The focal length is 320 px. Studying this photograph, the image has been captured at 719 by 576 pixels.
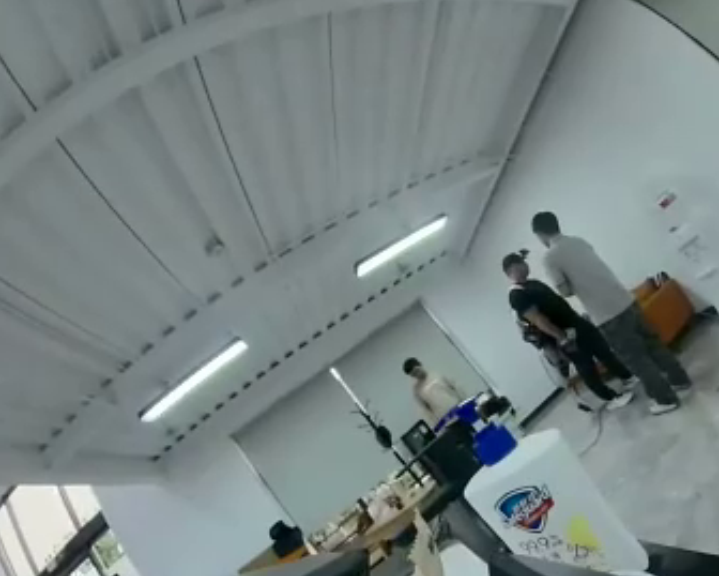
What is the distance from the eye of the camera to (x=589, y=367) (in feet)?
7.07

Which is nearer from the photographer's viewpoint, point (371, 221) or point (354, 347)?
point (371, 221)

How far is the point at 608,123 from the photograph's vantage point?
240.6 cm

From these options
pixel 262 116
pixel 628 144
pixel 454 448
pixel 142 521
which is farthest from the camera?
pixel 142 521

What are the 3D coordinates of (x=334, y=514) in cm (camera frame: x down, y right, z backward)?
(296.2, -44.9, -362.8)

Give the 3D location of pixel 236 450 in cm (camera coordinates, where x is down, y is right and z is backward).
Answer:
(205.2, -173.8, -391.3)

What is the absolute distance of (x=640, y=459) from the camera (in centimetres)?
121.0

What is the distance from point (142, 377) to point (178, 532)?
2588 mm

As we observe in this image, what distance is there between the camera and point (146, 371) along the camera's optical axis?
258.8 centimetres

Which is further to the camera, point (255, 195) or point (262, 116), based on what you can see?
point (255, 195)

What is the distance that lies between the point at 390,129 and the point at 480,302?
301.5 centimetres

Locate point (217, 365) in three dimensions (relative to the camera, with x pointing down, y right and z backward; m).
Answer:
(0.632, -1.305, -2.843)

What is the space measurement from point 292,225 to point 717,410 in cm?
324.1

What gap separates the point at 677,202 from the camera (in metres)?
1.95

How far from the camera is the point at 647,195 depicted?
7.537ft

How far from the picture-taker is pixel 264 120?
2.01m

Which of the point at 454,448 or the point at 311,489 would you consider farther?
the point at 311,489

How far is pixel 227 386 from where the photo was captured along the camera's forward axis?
13.060ft

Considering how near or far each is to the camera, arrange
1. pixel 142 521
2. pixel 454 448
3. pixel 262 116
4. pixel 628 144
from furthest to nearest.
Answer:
1. pixel 142 521
2. pixel 628 144
3. pixel 262 116
4. pixel 454 448

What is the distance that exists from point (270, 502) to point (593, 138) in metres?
5.47

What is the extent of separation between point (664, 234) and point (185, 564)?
6.70 metres

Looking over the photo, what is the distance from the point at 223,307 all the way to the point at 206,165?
1.24 m

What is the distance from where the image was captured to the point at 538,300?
2.40 metres
